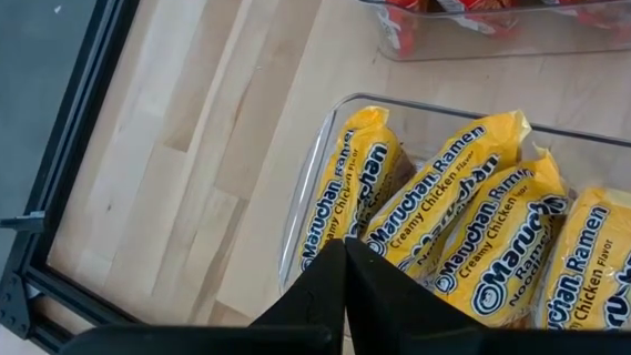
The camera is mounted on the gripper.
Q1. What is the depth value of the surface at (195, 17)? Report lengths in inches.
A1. Roughly 16.6 inches

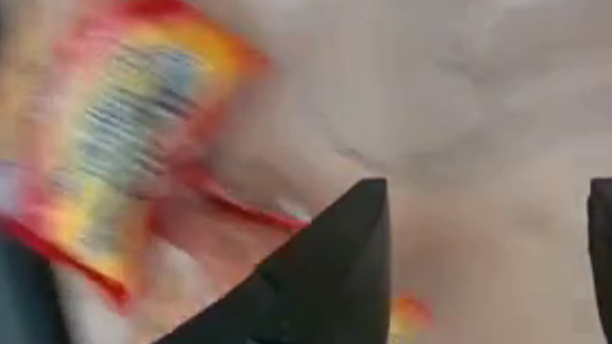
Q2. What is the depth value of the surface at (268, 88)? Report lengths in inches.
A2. Roughly 12.4 inches

